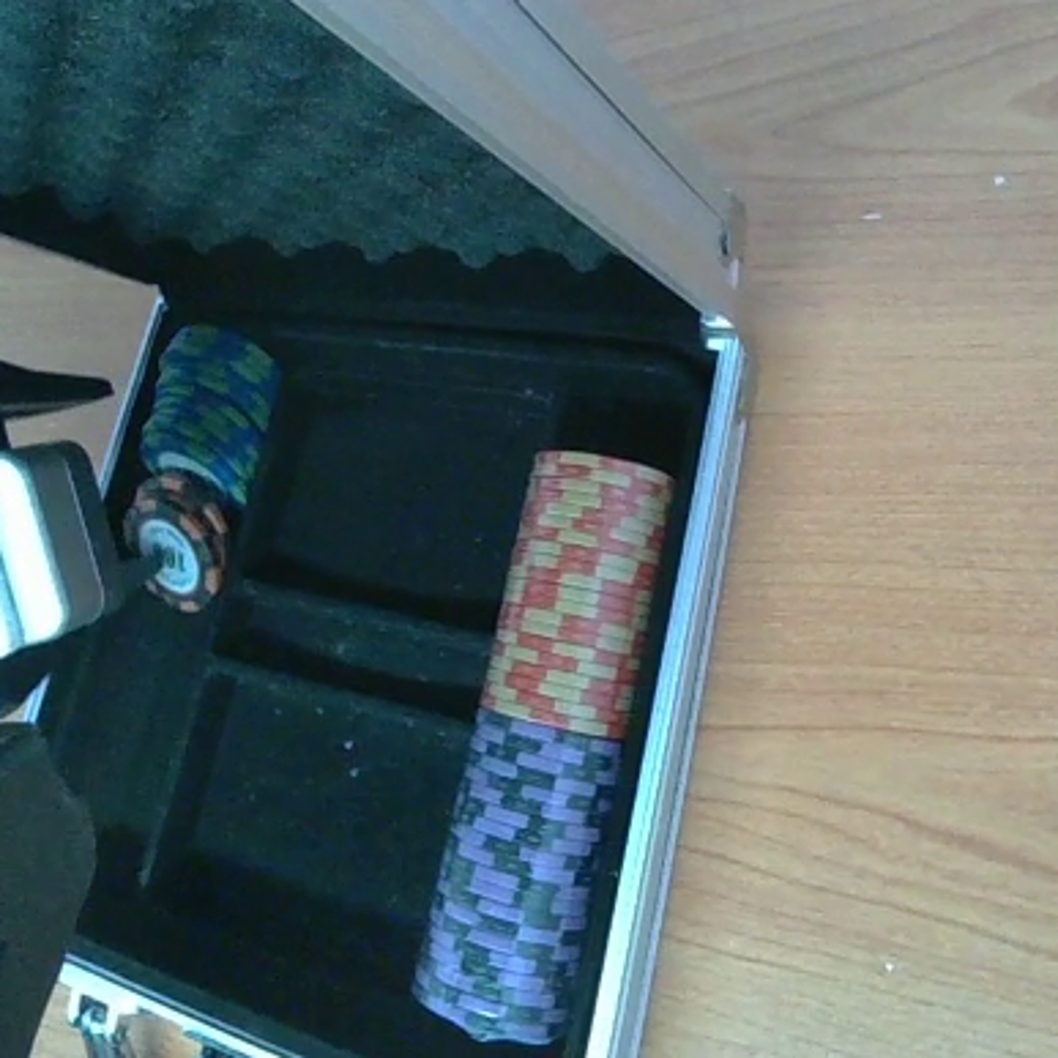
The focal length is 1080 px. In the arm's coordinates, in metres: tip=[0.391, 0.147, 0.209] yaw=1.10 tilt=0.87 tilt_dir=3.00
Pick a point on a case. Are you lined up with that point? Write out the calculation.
Case: at (165, 15)
Spot straight below the gripper: (866, 802)
Error right in the image ≈ -0.075 m
Error up in the image ≈ 0.117 m
Image right, in the arm's axes = (cos(yaw), sin(yaw)) = (cos(1.10), sin(1.10)) = (0.454, 0.891)
Image up, in the arm's axes = (-sin(yaw), cos(yaw)) = (-0.891, 0.454)
Move = error right × image right + error up × image up = -0.075 × (0.454, 0.891) + 0.117 × (-0.891, 0.454) = (-0.138, -0.014) m
Goal = tip + move = (0.391, 0.147) + (-0.138, -0.014) = (0.253, 0.133) m
Distance to move = √((-0.138)² + (-0.014)²) = 0.139 m
Lined up (within 0.02 m)? 0.139 ≥ 0.02, so no
